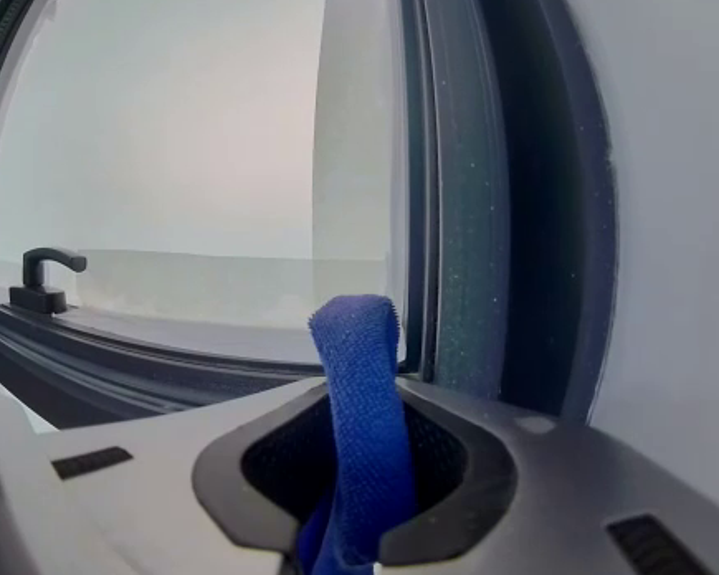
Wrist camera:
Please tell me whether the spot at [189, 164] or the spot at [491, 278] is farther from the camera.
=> The spot at [189, 164].
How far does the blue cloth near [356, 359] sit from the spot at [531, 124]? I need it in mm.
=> Roughly 103 millimetres.
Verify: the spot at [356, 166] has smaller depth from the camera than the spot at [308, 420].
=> No.
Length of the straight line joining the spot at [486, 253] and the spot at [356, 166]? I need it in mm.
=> Roughly 107 millimetres.
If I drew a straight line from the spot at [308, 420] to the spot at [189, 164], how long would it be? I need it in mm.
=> Roughly 196 millimetres.
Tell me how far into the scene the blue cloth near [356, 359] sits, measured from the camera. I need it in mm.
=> Roughly 76 millimetres.
